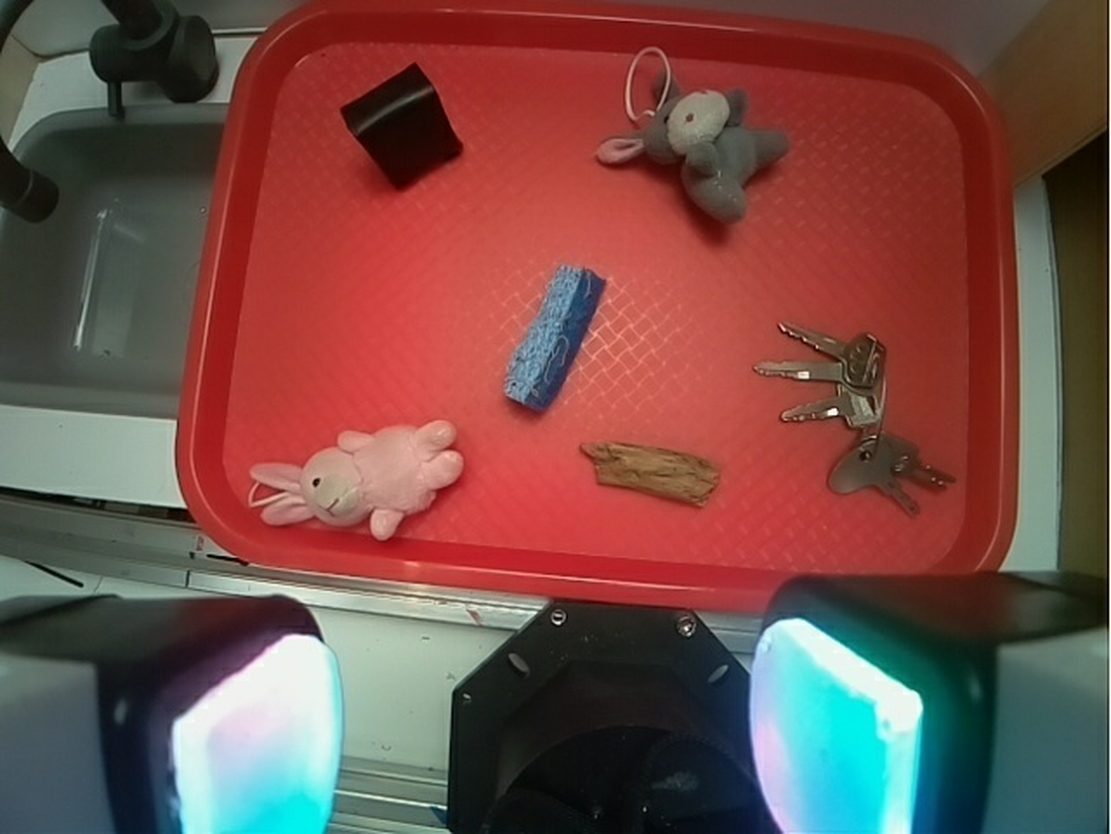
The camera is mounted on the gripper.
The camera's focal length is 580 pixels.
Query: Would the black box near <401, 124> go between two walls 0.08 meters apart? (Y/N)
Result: Y.
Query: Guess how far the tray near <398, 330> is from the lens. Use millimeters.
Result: 292
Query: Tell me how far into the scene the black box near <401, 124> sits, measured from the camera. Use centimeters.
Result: 26.1
